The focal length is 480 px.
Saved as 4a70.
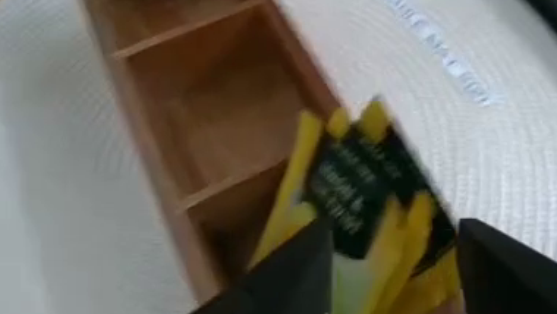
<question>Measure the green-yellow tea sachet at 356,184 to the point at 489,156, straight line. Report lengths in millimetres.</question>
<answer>105 mm</answer>
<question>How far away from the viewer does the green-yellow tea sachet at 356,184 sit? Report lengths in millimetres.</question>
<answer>148 mm</answer>
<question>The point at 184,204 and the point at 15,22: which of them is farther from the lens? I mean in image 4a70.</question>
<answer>the point at 15,22</answer>
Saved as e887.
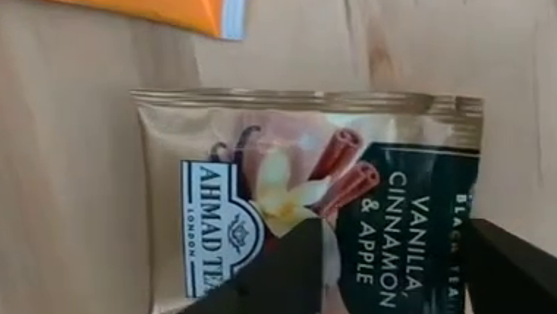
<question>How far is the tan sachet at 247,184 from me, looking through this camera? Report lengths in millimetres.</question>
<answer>103 mm</answer>
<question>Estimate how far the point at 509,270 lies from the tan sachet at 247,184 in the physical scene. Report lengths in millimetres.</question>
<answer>55 mm</answer>
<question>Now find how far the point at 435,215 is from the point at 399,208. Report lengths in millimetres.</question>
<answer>7 mm</answer>
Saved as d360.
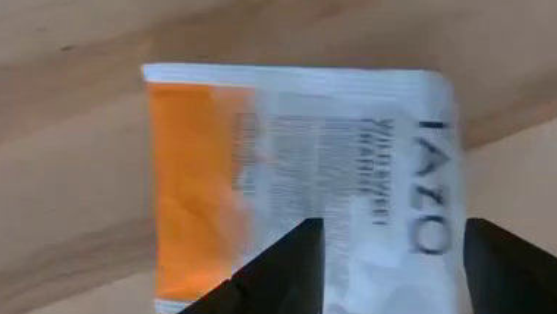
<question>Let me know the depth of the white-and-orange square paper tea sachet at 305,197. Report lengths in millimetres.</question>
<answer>124 mm</answer>
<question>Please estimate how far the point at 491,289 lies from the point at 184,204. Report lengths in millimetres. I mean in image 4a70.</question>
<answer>123 mm</answer>
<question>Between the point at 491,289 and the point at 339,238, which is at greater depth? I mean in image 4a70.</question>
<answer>the point at 339,238</answer>
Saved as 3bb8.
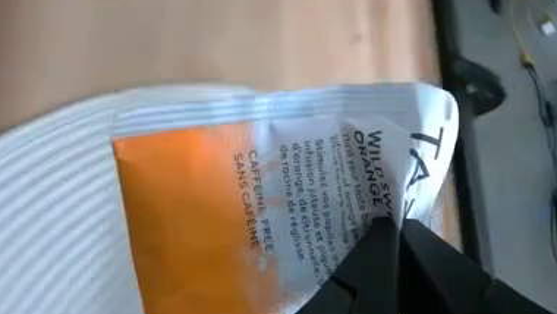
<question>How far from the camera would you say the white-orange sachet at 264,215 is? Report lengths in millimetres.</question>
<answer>110 mm</answer>
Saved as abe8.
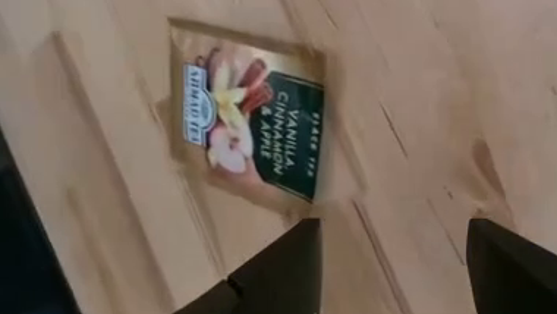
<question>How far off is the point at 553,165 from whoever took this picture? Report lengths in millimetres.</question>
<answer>123 mm</answer>
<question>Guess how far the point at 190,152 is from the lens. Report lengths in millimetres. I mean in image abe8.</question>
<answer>216 mm</answer>
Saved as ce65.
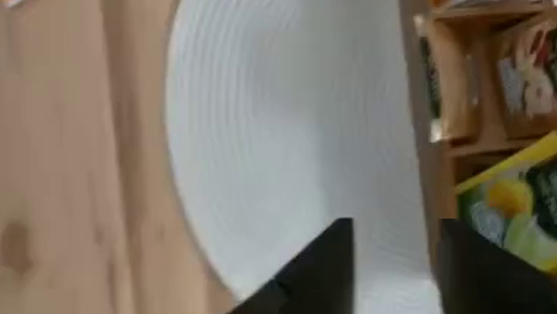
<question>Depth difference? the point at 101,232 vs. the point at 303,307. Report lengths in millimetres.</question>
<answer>248 mm</answer>
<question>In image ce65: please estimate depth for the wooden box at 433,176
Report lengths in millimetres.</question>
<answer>278 mm</answer>
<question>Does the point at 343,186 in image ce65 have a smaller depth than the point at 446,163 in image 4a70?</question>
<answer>no</answer>
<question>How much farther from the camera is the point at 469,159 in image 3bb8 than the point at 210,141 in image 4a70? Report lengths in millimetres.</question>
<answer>168 mm</answer>
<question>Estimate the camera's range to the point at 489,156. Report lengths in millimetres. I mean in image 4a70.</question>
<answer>219 mm</answer>
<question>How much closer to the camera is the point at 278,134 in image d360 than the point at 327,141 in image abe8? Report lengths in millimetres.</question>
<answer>44 mm</answer>
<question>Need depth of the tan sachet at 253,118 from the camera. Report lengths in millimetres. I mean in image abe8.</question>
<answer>188 mm</answer>
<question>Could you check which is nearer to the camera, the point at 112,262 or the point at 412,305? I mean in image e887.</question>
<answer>the point at 412,305</answer>
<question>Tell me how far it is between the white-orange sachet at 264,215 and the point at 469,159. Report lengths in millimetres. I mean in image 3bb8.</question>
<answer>343 mm</answer>
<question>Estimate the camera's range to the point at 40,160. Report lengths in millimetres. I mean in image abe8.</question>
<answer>294 mm</answer>
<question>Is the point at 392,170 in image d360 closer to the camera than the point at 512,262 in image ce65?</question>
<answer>no</answer>
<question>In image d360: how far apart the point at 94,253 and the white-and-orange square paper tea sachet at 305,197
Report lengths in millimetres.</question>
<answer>59 mm</answer>
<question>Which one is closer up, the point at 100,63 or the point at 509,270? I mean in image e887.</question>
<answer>the point at 509,270</answer>
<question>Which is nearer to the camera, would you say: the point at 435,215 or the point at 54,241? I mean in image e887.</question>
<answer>the point at 435,215</answer>
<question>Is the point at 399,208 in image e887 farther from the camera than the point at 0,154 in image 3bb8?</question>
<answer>no</answer>
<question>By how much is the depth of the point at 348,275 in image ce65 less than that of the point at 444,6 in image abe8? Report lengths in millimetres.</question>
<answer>48 mm</answer>
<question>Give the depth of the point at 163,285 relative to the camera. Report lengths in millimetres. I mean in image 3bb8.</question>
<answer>112 mm</answer>
